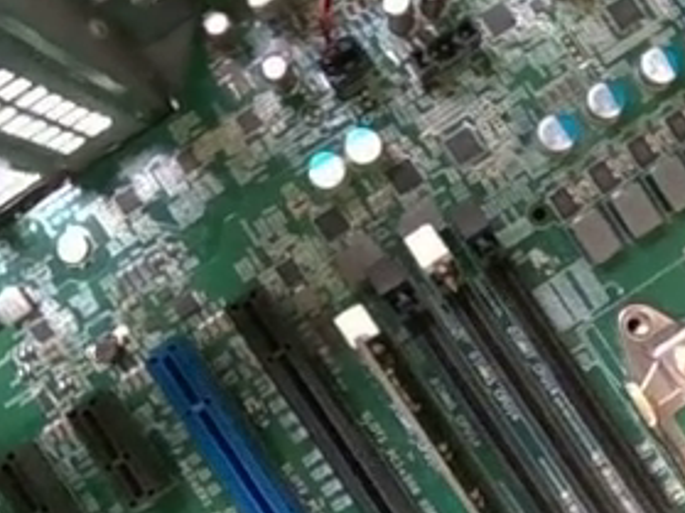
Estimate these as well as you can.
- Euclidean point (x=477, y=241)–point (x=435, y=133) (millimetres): 29
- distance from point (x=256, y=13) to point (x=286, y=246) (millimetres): 50
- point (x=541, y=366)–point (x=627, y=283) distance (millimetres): 27
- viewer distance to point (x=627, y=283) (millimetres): 208
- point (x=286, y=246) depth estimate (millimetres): 217
